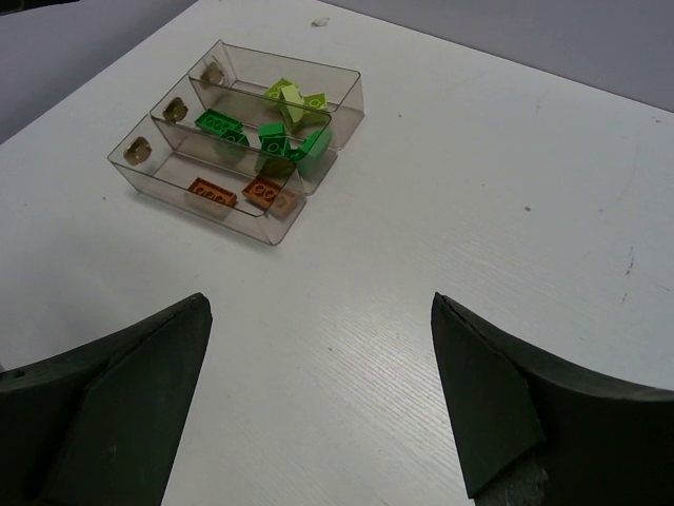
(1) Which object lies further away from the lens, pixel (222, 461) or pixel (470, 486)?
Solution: Of the pair pixel (222, 461) and pixel (470, 486), the one farther out is pixel (222, 461).
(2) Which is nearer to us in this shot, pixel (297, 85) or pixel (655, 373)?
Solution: Comparing how far pixel (297, 85) and pixel (655, 373) are from the camera, the nearer is pixel (655, 373).
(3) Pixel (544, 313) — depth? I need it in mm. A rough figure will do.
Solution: The depth at pixel (544, 313) is 391 mm.
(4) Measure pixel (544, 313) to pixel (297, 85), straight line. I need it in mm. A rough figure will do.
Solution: In the real scene, pixel (544, 313) and pixel (297, 85) are separated by 434 mm, point to point.
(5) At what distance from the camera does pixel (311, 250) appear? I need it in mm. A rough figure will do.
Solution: The z-distance from the camera to pixel (311, 250) is 463 mm.
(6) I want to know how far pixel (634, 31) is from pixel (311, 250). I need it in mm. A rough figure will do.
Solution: A straight line from pixel (634, 31) to pixel (311, 250) would be 432 mm long.
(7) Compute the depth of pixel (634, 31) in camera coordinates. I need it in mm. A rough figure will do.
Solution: The image puts pixel (634, 31) at a depth of 451 mm.
